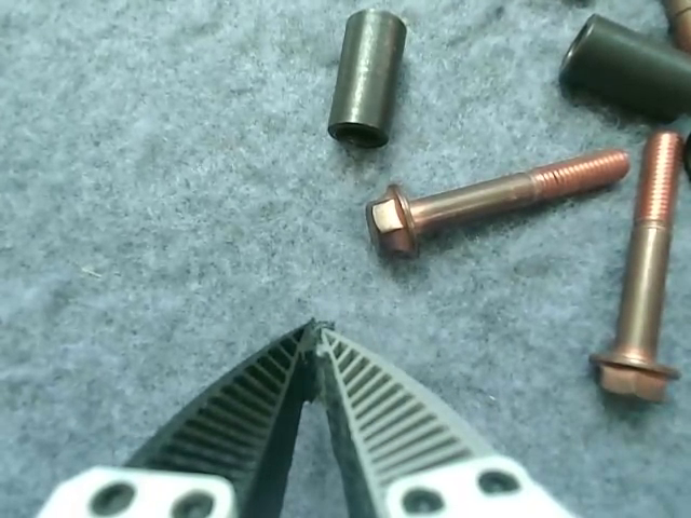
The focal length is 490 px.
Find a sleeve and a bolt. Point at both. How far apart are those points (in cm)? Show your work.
Sleeve: at (367, 79), depth ≈ 13.3 cm
Bolt: at (497, 199), depth ≈ 13.3 cm
Offset in the image plane ≈ 4.8 cm
Depth offset = 13.3 - 13.3 = 0.0 cm
Straight-line distance = sqrt(offset in the image plane^2 + depth offset^2) = sqrt(4.8^2 + 0.0^2) = 4.8 cm
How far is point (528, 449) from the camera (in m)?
0.13
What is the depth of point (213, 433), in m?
0.09
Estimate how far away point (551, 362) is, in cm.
13.6
